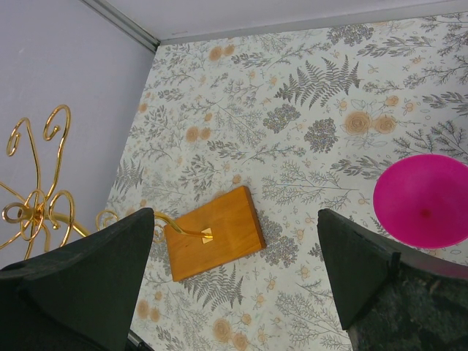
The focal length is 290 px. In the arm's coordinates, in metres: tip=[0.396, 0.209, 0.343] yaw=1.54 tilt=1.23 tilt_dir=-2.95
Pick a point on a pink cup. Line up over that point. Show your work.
Pink cup: at (423, 178)
Going straight down, the gripper lands at: (362, 246)
Offset right in the picture ≈ 0.088 m
Offset up in the picture ≈ 0.052 m
Picture right, in the arm's axes = (cos(yaw), sin(yaw)) = (cos(1.54), sin(1.54)) = (0.031, 1.000)
Picture up, in the arm's axes = (-sin(yaw), cos(yaw)) = (-1.000, 0.031)
Move = offset right * picture right + offset up * picture up = 0.088 * (0.031, 1.000) + 0.052 * (-1.000, 0.031) = (-0.049, 0.090) m
Target = tip + move = (0.396, 0.209) + (-0.049, 0.090) = (0.347, 0.299) m
Distance to move = sqrt((-0.049)^2 + 0.090^2) = 0.102 m
Lined up before the move (within 0.02 m)? 0.102 >= 0.02, so no
